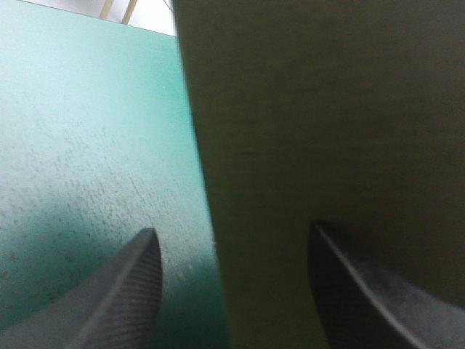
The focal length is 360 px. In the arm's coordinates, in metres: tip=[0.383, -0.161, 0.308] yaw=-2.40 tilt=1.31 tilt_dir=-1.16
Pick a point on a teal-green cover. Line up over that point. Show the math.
Teal-green cover: at (113, 119)
Spot straight below the gripper: below the picture
Error right in the picture: about 0.056 m
Error up in the picture: about 0.334 m
Picture right, in the arm's axes = (cos(yaw), sin(yaw)) = (cos(-2.40), sin(-2.40)) = (-0.737, -0.675)
Picture up, in the arm's axes = (-sin(yaw), cos(yaw)) = (0.675, -0.737)
Move = error right * picture right + error up * picture up = 0.056 * (-0.737, -0.675) + 0.334 * (0.675, -0.737) = (0.184, -0.284) m
Target = tip + move = (0.383, -0.161) + (0.184, -0.284) = (0.567, -0.445) m
Distance to move = sqrt(0.184^2 + (-0.284)^2) = 0.338 m
Lined up before the move (within 0.02 m)? 0.338 >= 0.02, so no
